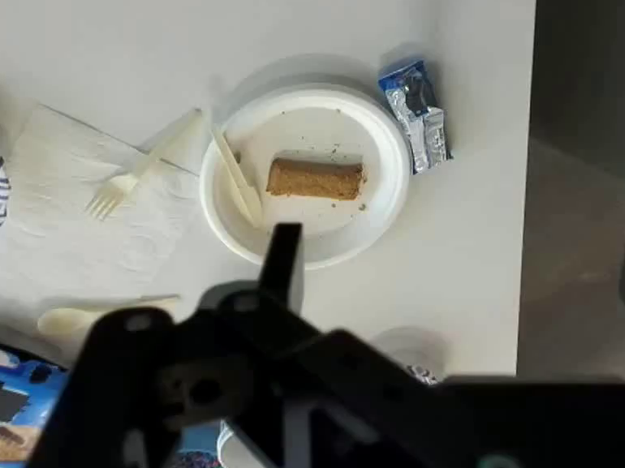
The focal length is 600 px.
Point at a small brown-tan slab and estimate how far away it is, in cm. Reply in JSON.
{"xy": [316, 179], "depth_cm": 61.7}
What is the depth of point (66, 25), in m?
0.501
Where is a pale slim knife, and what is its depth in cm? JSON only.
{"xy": [236, 178], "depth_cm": 59.3}
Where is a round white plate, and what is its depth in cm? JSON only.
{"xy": [398, 201], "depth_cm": 65.2}
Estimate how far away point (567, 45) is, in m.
0.842
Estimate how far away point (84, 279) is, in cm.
63.5
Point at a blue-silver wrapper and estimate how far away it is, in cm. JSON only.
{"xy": [415, 113], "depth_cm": 59.1}
